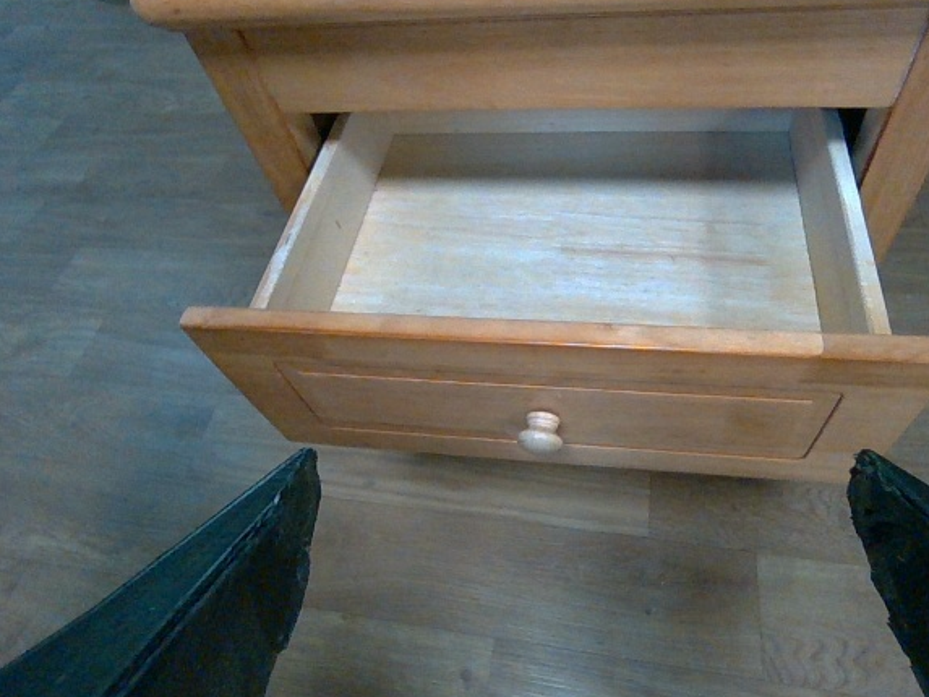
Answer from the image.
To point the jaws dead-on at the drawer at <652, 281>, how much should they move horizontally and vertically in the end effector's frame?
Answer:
Right 82 millimetres and down 127 millimetres
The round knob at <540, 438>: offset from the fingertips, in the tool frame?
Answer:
Right 3 millimetres, down 155 millimetres and forward 188 millimetres
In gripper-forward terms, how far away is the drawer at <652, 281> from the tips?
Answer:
Roughly 319 millimetres
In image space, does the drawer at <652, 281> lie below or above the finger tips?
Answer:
Above
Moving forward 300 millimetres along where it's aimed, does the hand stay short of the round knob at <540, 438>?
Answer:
Nope
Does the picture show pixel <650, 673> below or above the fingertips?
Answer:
Below
